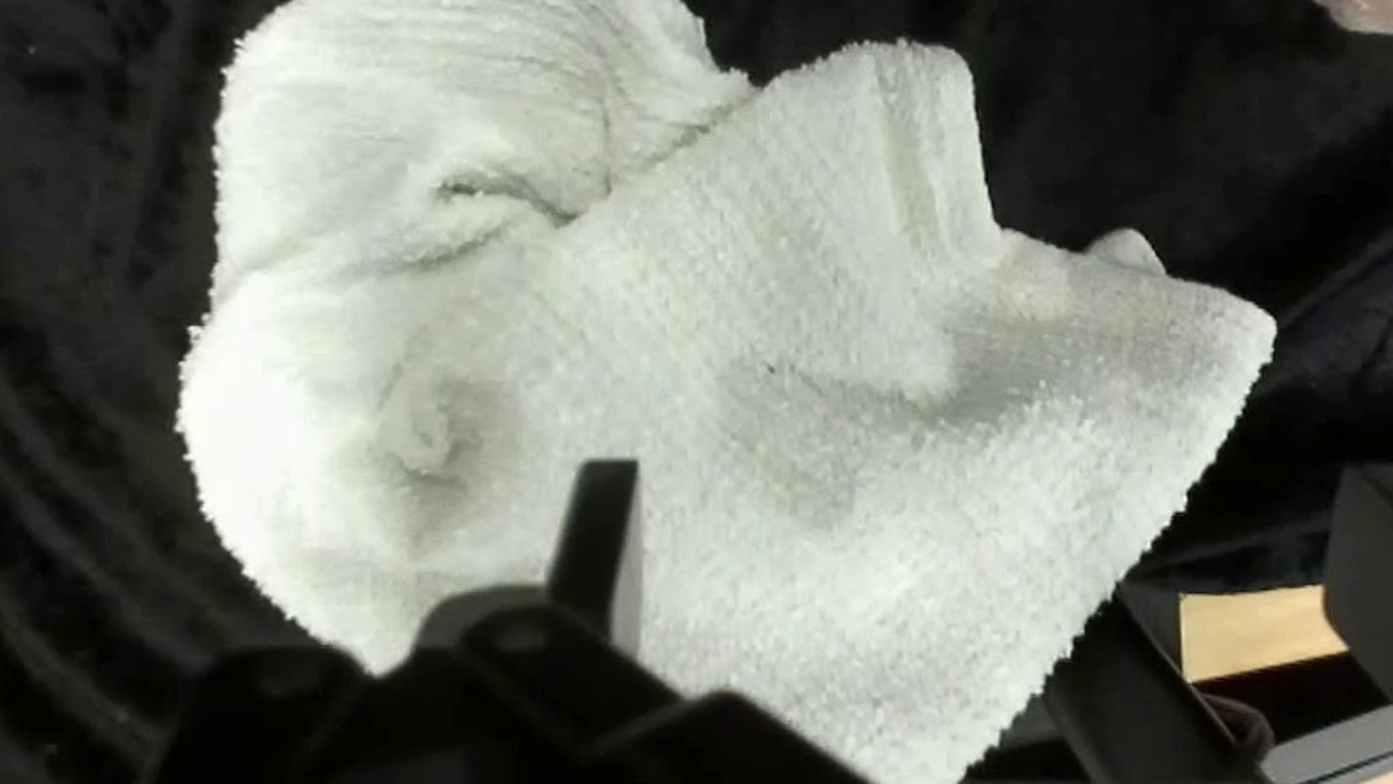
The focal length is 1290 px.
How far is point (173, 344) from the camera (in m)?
0.279
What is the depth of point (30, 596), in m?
0.288
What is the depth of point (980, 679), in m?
0.260
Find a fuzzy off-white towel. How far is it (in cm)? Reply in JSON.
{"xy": [589, 252], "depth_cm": 25.1}
